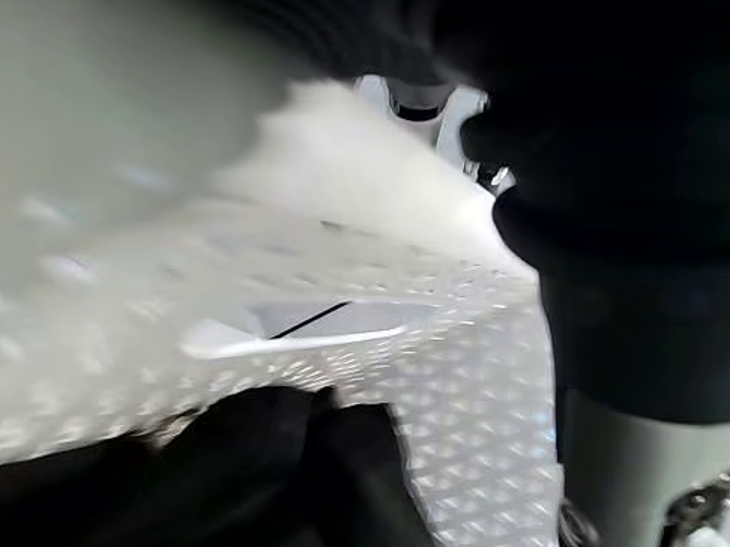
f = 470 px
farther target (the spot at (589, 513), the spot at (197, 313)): the spot at (197, 313)
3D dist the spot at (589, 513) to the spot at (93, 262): 10.0 cm
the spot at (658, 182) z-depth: 4.8 cm
